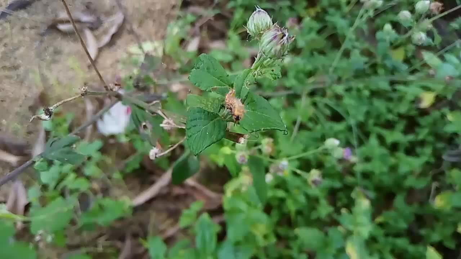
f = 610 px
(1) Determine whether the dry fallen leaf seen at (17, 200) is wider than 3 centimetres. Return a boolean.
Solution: False
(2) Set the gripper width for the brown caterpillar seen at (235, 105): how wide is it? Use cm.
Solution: 0.8
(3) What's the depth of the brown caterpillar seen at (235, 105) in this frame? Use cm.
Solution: 29.8
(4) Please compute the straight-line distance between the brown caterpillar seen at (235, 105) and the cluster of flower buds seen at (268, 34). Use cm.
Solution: 3.8
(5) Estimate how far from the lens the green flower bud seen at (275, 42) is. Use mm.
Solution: 291
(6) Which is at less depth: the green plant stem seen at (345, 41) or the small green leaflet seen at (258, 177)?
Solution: small green leaflet
